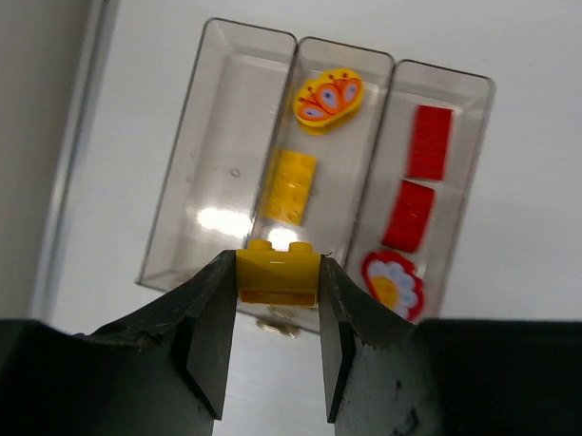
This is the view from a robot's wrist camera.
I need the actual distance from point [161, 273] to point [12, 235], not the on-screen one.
Roughly 15.9cm.

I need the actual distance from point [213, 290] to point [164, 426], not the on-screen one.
Roughly 3.8cm.

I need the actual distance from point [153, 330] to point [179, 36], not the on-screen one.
Roughly 37.1cm.

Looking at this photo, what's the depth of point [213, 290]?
It's 10.2cm away.

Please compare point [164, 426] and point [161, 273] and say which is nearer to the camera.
Point [164, 426] is the nearer one.

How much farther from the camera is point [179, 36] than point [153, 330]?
Point [179, 36] is farther by 29.9cm.

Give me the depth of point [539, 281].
Around 33.6cm.

